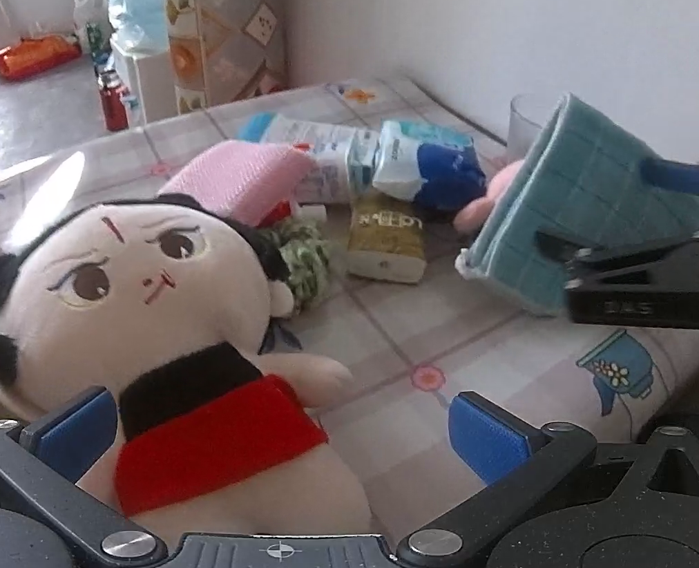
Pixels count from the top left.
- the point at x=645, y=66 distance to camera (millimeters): 359
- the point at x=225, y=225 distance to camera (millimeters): 265
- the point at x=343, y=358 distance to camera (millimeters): 311
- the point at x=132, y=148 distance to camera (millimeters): 488
